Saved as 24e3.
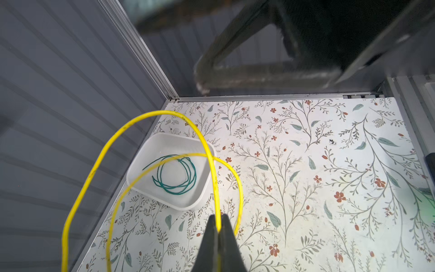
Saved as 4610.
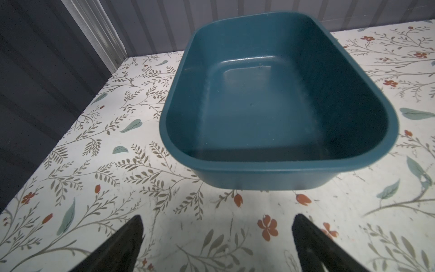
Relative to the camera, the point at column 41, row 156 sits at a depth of 24.8 centimeters.
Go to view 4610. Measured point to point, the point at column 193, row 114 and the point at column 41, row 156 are 27.0 centimeters apart.
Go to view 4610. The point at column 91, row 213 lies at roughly 15.4 centimeters from the camera.
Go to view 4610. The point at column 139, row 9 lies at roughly 33.8 centimeters from the camera.
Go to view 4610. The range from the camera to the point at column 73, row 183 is 17.8 centimeters.
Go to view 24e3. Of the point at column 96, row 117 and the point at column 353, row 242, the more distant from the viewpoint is the point at column 96, row 117.
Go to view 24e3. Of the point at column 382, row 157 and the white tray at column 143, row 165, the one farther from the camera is the white tray at column 143, row 165.
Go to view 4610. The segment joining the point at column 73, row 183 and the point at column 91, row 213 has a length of 5.3 centimeters.
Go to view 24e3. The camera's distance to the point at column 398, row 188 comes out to 28.4 centimeters.
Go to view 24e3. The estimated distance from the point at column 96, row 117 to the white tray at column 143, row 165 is 18.7 centimeters.
